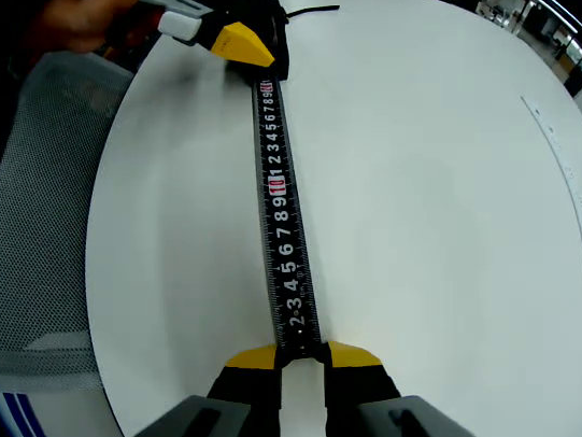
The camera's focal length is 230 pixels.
Q1. From the camera, how far is the tape measure blade @ (280, 208)? In centimeters, please.
A1. I'd say 12.9 cm.

Q2. I want to know how far the spot at pixel (239, 47) is from the tape measure blade @ (280, 208). In centimeters, please.
A2. ~12.7 cm

Q3. How distant is the spot at pixel (372, 72) from the spot at pixel (397, 154)? In centimeters, please.
A3. About 10.2 cm apart.

Q4. If I'm looking through this camera, how far away is the spot at pixel (181, 64)? In centimeters, please.
A4. 22.8 cm or so.

Q5. Can you tell me whether the spot at pixel (239, 47) or the spot at pixel (372, 72) is closer to the camera?
A5. The spot at pixel (239, 47) is nearer.

